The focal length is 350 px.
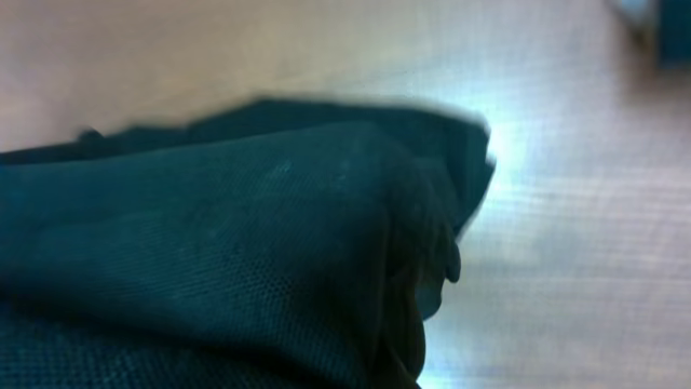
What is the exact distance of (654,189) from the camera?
0.883 ft

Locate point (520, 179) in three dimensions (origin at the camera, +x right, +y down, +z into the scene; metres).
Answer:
(0.152, -0.011, 0.297)

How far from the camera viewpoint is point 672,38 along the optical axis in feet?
0.724

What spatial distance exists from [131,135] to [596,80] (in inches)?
19.05

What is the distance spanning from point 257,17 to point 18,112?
375mm

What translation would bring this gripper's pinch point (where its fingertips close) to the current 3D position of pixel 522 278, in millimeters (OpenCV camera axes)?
(150, 36, 196)

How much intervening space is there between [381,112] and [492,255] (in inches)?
6.42

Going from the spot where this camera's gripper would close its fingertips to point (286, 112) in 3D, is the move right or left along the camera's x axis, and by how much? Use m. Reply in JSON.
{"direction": "left", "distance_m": 0.058}

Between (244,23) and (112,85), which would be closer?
(244,23)

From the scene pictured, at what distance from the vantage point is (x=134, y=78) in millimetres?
426

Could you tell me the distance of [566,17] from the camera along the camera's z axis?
29.6 centimetres

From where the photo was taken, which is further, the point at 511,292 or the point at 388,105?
the point at 388,105

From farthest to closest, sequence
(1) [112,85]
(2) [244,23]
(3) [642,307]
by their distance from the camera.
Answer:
1. (1) [112,85]
2. (2) [244,23]
3. (3) [642,307]

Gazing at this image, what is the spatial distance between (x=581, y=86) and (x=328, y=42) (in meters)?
0.233

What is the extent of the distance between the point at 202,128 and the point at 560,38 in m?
0.361

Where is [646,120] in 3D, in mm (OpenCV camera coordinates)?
(240, -57, 274)

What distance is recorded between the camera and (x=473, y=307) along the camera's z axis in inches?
11.79

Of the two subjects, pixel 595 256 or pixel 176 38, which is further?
pixel 176 38

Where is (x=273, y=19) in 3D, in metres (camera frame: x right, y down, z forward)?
(-0.074, -0.187, 0.378)

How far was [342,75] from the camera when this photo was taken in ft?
1.148

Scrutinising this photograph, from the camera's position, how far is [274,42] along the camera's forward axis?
375mm

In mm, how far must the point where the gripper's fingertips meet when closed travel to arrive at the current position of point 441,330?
243

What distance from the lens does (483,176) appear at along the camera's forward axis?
0.999ft

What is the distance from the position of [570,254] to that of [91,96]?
560 millimetres

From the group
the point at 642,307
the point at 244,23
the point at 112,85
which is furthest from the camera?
the point at 112,85

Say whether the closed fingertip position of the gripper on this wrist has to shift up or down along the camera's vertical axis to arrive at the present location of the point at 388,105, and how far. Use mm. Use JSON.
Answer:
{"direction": "up", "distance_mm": 118}

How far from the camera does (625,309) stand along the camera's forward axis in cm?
26.9
